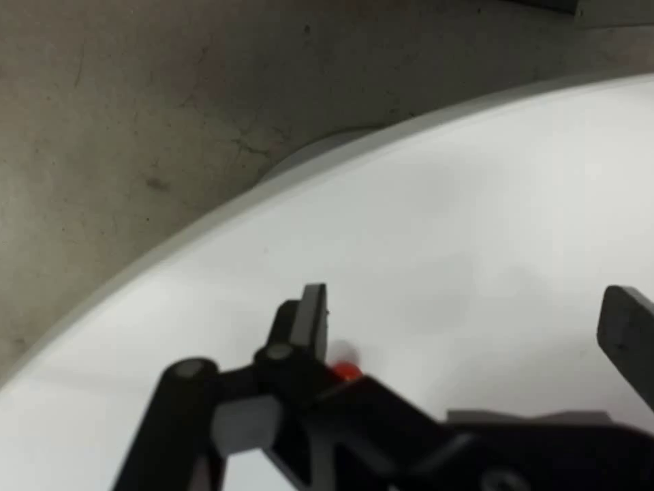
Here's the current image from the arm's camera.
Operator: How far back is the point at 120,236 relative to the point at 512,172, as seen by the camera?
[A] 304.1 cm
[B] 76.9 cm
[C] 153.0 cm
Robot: [B]
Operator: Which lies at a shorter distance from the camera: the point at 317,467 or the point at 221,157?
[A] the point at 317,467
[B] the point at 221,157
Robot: [A]
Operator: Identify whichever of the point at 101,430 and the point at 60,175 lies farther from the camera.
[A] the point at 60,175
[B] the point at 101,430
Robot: [A]
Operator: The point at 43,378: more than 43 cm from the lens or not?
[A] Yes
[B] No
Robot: [B]
